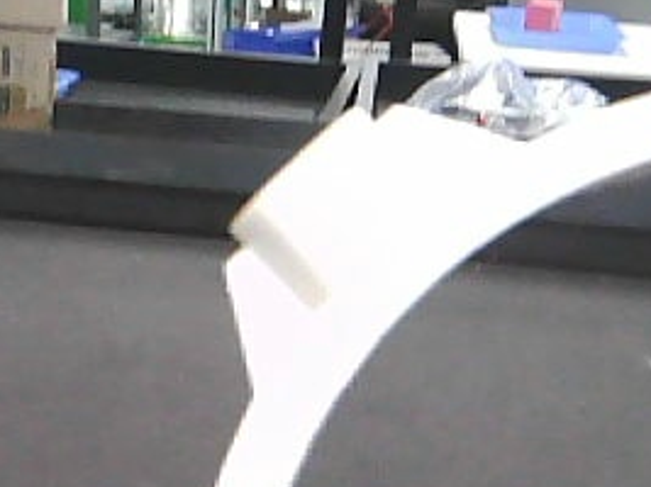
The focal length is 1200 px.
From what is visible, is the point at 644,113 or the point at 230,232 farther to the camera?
the point at 230,232

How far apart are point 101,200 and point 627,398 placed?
0.460m

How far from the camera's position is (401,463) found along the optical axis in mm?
676

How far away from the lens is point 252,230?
0.156 m

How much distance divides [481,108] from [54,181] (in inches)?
28.48

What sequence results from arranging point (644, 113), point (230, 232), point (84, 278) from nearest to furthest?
point (644, 113) < point (84, 278) < point (230, 232)

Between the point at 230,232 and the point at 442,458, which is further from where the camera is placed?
the point at 230,232

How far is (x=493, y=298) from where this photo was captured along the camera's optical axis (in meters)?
0.920

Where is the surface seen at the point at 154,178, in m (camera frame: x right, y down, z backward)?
(-0.140, -0.053, -0.994)

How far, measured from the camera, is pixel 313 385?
109 millimetres

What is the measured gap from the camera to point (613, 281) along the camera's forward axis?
0.969 meters

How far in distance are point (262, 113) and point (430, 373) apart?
967mm

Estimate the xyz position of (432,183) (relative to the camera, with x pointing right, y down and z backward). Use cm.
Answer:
(1.1, -0.6, -12.4)

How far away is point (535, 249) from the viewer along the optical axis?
986 millimetres

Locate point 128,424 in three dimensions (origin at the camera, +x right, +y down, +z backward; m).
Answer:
(-0.114, 0.106, -0.691)

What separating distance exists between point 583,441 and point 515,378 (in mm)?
85

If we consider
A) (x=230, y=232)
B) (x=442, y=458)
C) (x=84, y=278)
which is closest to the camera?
(x=442, y=458)

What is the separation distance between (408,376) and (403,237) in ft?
2.200

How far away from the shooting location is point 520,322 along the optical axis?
879 mm

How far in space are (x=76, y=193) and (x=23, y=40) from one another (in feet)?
0.665

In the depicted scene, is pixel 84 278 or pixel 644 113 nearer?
pixel 644 113

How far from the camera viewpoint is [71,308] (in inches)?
33.24

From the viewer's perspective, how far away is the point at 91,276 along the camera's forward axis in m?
0.905
